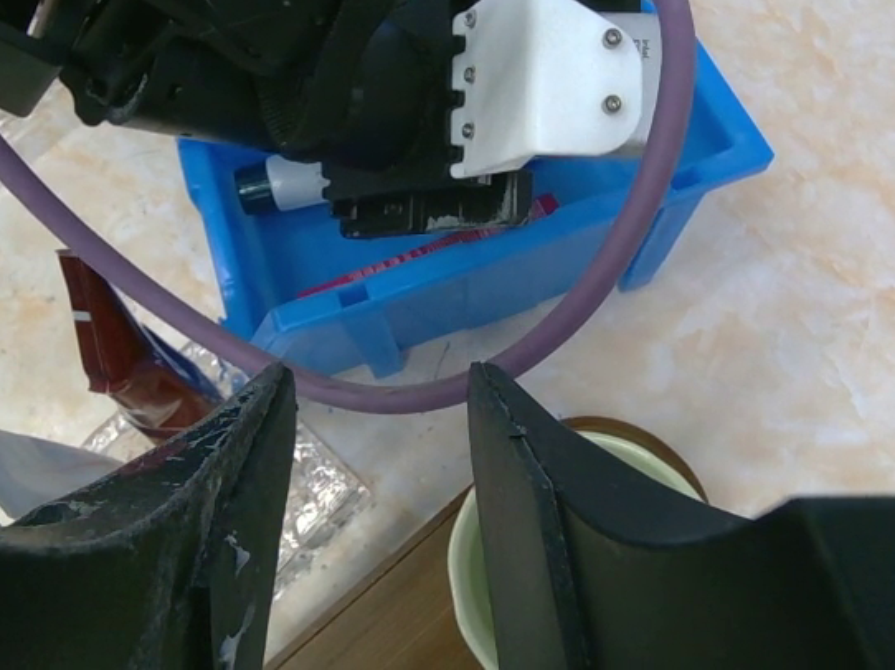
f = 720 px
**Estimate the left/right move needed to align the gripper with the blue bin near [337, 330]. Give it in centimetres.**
left by 2.2 cm

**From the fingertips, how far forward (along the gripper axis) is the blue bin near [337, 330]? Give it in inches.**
3.5 in

